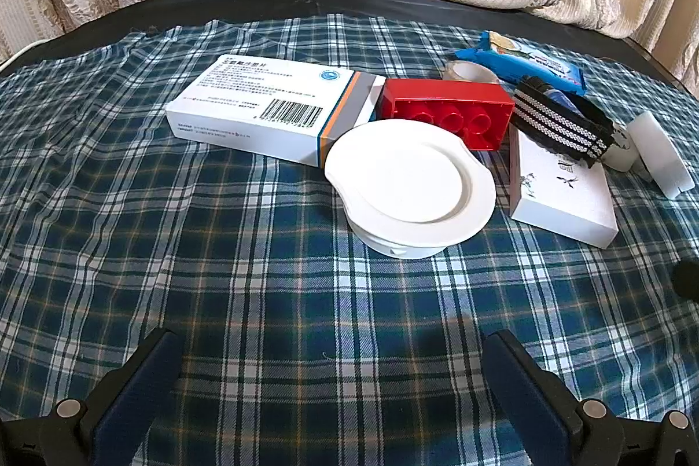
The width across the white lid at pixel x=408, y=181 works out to 66 millimeters.
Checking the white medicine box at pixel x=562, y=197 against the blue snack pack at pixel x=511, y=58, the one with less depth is the white medicine box.
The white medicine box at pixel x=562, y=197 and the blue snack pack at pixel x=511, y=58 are 132 millimeters apart.
